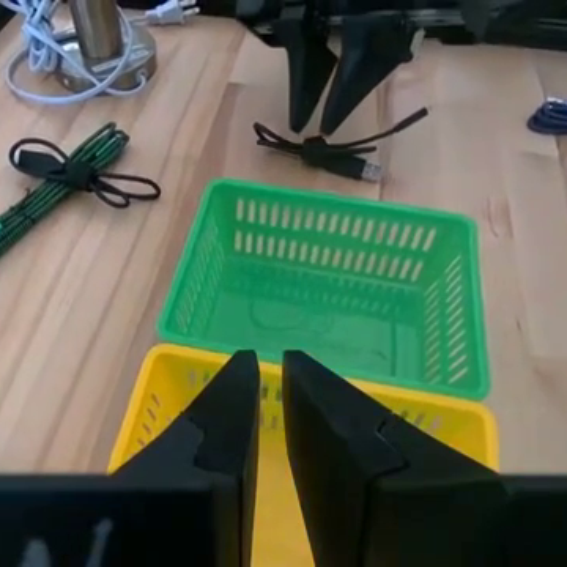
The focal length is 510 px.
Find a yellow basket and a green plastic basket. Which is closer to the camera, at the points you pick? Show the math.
Yellow basket: at (178, 367), depth ~ 23.7 cm
Green plastic basket: at (325, 274), depth ~ 32.5 cm
Compare the depths: 23.7 < 32.5
Closer to the camera: yellow basket
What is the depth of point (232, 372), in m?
0.093
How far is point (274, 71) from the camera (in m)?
0.468
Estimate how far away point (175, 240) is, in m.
0.348
